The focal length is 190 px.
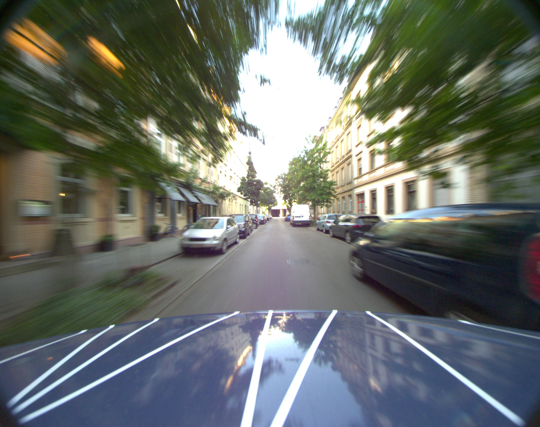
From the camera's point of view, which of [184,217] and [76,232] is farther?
[184,217]

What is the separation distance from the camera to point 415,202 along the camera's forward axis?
1231 cm

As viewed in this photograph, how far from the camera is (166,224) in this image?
11.6m

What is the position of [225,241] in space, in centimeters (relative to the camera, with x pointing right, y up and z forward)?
(-188, -107, 773)

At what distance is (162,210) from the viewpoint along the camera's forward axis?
11540 mm

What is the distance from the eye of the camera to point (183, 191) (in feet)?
44.0

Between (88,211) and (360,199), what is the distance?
2068 cm

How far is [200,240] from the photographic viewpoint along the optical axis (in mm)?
6793

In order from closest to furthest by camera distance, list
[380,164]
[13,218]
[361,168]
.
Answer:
[13,218]
[380,164]
[361,168]

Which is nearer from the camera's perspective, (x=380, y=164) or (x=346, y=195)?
(x=380, y=164)

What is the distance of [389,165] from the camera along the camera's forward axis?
18.7 ft

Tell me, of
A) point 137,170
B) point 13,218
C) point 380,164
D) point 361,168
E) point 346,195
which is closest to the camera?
point 137,170

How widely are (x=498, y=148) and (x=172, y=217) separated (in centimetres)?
1412

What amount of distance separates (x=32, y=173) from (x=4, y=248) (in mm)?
2049

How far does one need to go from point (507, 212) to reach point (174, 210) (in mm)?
15907

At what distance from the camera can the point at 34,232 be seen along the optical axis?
531cm

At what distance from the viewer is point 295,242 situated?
10960mm

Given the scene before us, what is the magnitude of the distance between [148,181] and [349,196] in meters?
19.6

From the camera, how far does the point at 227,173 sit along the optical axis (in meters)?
25.9

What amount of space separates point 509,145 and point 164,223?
13.8 meters

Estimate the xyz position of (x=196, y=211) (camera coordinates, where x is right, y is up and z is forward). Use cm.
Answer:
(-624, 36, 1588)

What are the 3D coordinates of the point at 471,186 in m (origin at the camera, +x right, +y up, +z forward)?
(8.49, 1.23, 8.01)

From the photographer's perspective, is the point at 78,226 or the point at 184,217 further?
the point at 184,217
